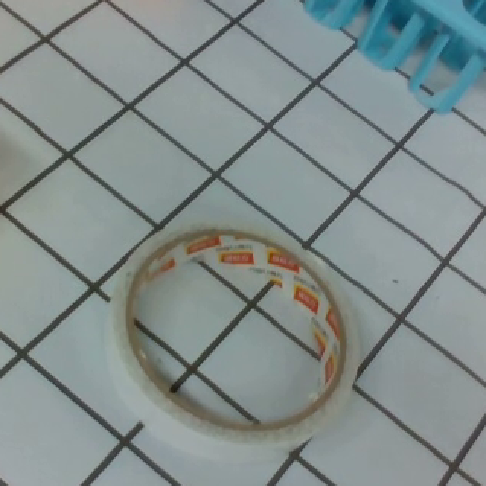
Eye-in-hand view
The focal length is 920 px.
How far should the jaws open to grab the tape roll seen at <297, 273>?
Approx. 9.4 cm
